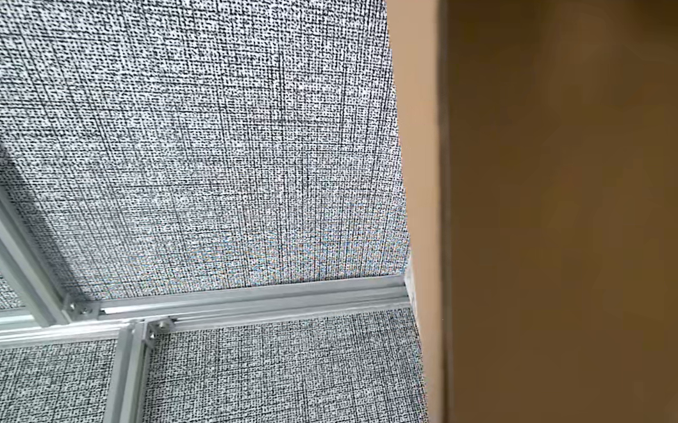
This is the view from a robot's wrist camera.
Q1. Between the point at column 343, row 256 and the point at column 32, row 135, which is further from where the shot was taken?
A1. The point at column 343, row 256

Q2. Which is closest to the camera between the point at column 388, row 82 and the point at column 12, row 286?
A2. The point at column 388, row 82

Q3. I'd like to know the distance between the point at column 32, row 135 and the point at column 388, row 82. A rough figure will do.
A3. 0.36 m

